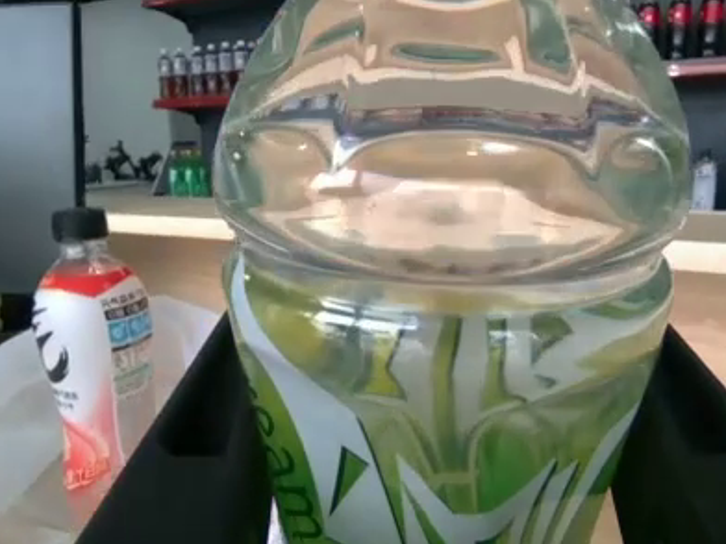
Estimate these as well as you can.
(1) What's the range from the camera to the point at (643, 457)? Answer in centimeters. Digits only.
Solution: 8.6
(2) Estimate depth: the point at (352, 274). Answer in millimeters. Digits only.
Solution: 74
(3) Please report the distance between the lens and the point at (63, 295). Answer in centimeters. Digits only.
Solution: 35.2
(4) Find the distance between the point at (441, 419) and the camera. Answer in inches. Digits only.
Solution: 2.8
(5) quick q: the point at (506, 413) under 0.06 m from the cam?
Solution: no
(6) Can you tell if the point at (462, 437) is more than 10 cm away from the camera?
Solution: no
